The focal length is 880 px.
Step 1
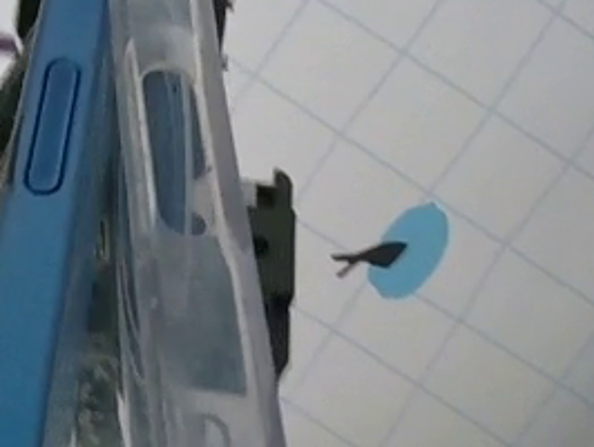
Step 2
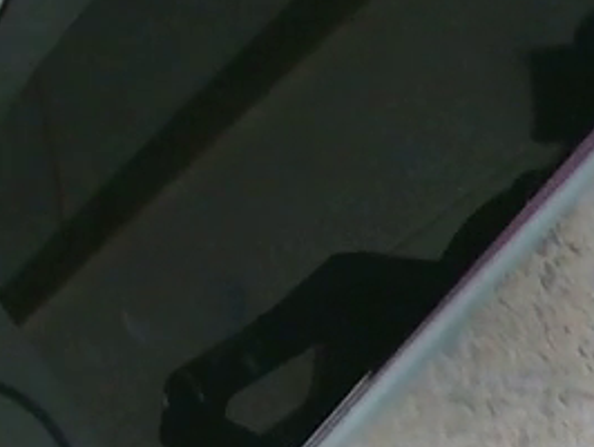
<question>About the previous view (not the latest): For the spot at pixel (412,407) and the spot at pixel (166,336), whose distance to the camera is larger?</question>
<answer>The spot at pixel (412,407) sits farther back.</answer>
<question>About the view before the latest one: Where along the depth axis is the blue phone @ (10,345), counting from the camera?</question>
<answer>Maybe 2.8 in.</answer>
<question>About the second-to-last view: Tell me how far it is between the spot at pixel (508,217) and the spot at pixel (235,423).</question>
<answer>approx 26.4 in</answer>
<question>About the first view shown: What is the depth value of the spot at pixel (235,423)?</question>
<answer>About 3.0 in.</answer>
